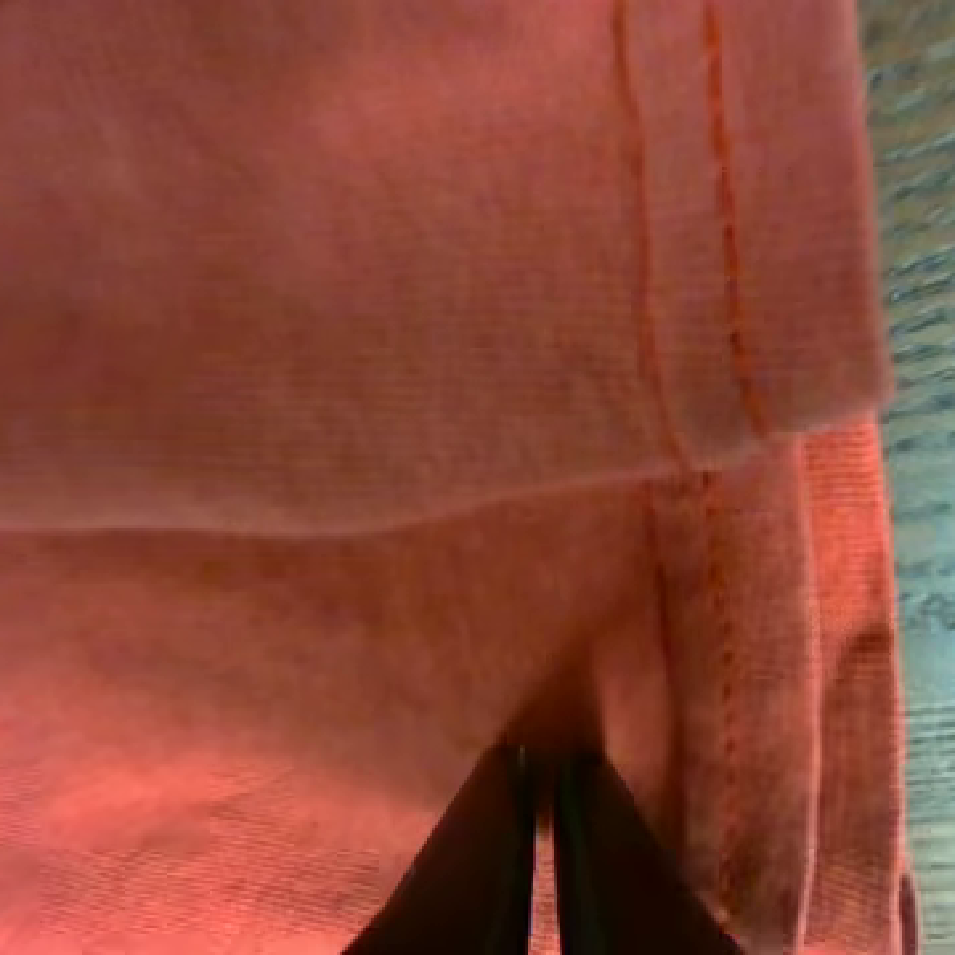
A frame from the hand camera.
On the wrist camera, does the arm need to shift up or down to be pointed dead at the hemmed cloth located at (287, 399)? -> up
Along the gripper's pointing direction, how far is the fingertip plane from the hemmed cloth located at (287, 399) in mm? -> 5mm
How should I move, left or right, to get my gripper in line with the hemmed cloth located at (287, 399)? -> left
